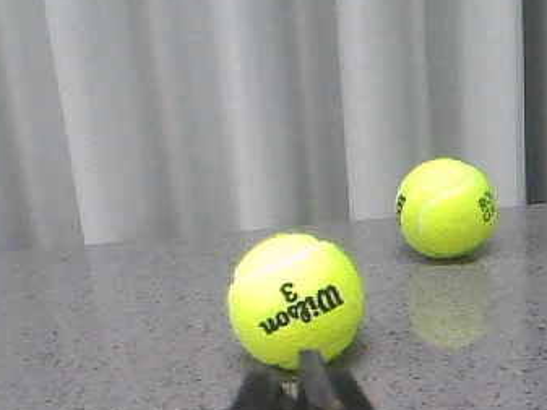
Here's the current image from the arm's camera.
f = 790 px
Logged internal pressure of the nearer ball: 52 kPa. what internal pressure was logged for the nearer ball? 52 kPa
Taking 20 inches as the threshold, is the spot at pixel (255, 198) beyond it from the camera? Yes.
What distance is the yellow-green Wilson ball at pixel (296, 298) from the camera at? 14.5 inches.
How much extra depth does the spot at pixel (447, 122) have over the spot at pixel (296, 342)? 11.5 inches.
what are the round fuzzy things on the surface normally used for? They're normally hit with rackets in a game of tennis.
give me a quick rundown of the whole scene Two yellow-green tennis balls sit on a grey speckled surface, one nearer the camera and one further back on the right. Behind them is a pale grey backdrop with vertical folds. A dark blurry object pokes in at the bottom edge.
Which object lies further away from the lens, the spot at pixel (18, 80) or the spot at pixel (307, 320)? The spot at pixel (18, 80).
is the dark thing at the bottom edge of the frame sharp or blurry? Blurry
